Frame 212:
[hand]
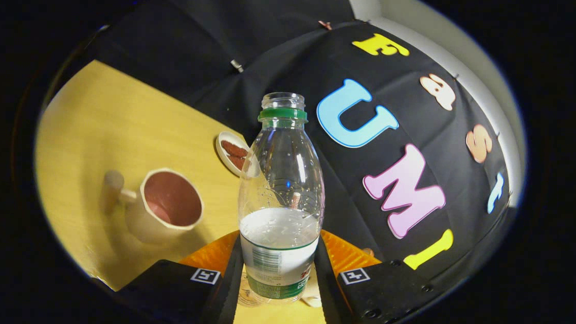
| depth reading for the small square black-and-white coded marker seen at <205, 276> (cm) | 6 |
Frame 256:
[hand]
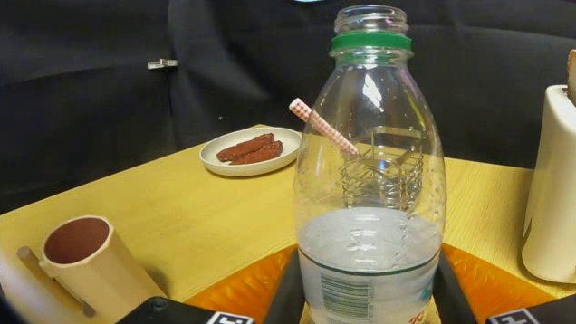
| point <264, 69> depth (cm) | 80 |
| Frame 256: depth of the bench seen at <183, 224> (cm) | 39 |
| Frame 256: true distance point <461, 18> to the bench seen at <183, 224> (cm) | 58 |
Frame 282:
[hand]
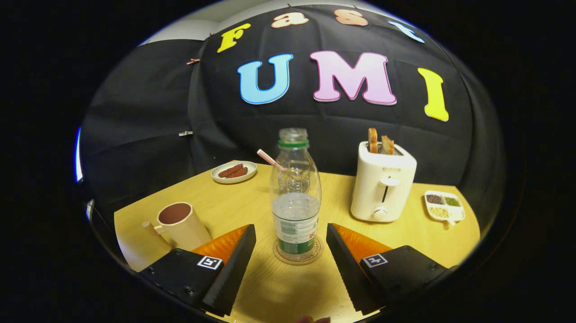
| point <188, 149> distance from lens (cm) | 95 |
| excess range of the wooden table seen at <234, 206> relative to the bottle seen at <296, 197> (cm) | 23 |
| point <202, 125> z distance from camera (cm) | 94 |
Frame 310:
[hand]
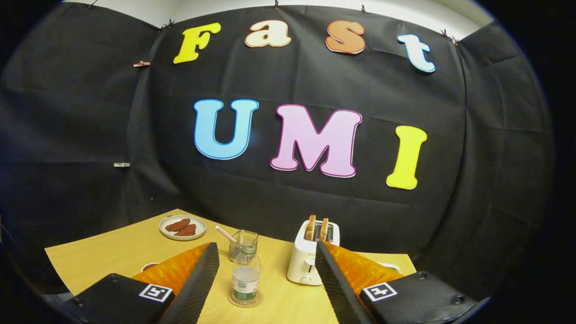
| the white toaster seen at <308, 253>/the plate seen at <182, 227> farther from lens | plate |
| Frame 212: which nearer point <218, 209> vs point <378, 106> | point <218, 209> |
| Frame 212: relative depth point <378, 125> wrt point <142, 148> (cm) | 38 |
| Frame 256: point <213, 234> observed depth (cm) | 36 |
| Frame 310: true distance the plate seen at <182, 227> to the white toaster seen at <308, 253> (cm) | 57 |
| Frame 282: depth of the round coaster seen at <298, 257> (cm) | 20 |
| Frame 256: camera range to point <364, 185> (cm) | 9 |
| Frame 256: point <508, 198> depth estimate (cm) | 28 |
